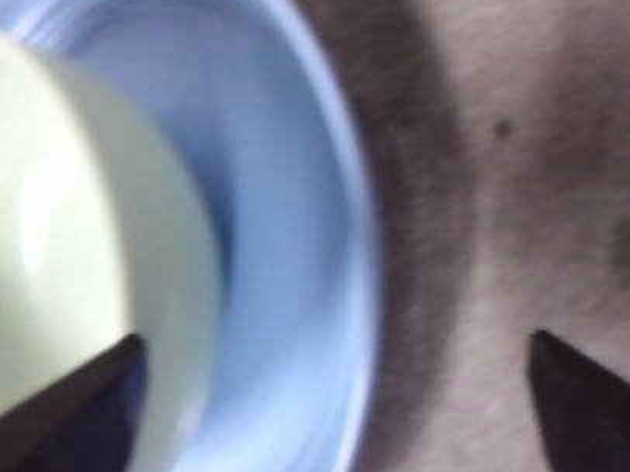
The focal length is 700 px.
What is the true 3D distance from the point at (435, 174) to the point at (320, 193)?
about 3.1 centimetres
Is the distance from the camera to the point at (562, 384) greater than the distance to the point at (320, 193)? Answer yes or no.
no
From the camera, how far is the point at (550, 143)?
about 14.5 centimetres
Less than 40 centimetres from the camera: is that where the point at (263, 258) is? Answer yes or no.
yes
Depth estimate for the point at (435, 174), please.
about 16.0 centimetres
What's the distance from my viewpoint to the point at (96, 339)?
about 21.9 centimetres
